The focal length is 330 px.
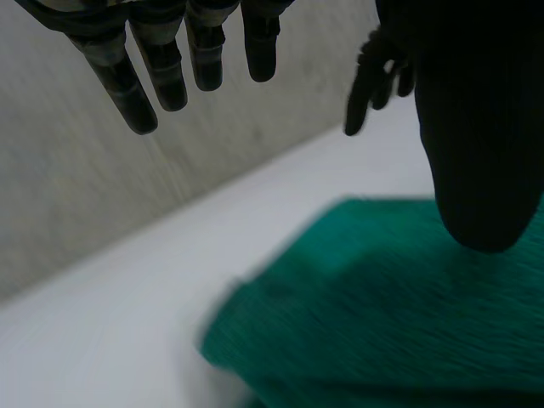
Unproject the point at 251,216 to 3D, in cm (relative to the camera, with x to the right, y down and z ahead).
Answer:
(-3.3, 1.5, 51.6)

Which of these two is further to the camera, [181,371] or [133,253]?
[133,253]

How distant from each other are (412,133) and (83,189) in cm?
61.6

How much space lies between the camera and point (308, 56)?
775 mm

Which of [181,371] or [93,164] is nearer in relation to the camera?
[181,371]

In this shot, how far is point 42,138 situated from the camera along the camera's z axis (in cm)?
56.0

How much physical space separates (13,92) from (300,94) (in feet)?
1.798

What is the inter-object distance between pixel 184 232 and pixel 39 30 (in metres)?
0.405

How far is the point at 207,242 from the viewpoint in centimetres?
49.2

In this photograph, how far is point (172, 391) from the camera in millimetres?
277

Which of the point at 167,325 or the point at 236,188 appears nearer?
the point at 167,325

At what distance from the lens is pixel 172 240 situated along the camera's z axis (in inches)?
21.65

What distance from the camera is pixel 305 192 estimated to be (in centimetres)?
52.9

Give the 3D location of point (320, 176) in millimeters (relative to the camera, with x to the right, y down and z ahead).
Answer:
(80, -52, 570)

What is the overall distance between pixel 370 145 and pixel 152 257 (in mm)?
437

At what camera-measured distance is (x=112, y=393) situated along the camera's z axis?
29.5 centimetres

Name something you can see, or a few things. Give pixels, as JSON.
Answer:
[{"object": "towel", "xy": [399, 323]}]

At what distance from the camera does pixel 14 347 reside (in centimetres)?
42.4
